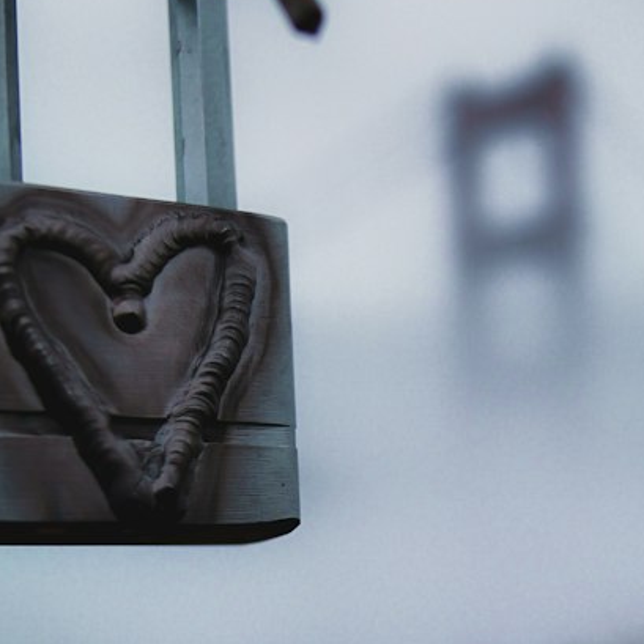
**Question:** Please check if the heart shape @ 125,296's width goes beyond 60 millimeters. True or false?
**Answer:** False.

